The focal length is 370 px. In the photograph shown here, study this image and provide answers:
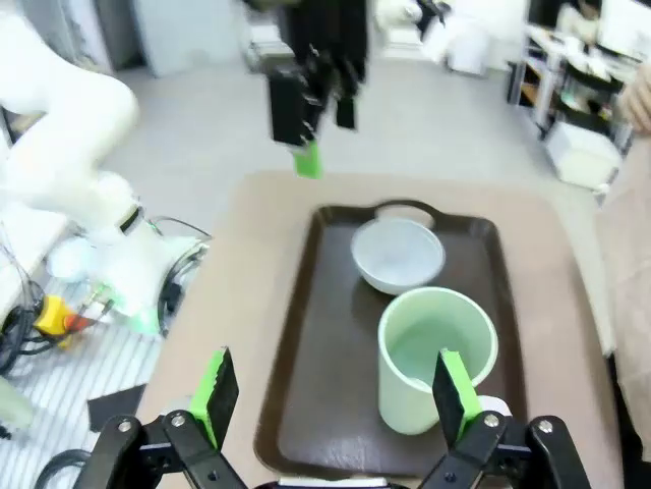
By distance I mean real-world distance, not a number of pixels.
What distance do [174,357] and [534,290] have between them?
1.642 feet

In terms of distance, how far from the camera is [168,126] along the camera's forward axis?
261.8cm

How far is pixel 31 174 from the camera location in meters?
0.368

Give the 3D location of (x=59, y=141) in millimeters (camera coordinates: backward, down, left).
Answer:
(-382, -150, 361)

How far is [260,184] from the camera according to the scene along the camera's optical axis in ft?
2.147

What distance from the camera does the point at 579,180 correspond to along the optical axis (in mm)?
1951

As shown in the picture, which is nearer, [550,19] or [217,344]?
[217,344]

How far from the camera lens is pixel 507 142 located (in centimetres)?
230.5

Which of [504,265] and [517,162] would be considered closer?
[504,265]

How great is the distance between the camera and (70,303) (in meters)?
0.646

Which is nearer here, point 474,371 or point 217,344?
point 474,371

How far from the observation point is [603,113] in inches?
72.74

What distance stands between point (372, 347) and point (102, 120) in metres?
0.486

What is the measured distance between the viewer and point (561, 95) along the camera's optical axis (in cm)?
195.4

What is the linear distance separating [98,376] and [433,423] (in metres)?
0.571

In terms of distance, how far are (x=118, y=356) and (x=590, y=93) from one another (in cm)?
285.8

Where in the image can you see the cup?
(436, 351)

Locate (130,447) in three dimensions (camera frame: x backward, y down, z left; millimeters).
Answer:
(-77, 50, 52)
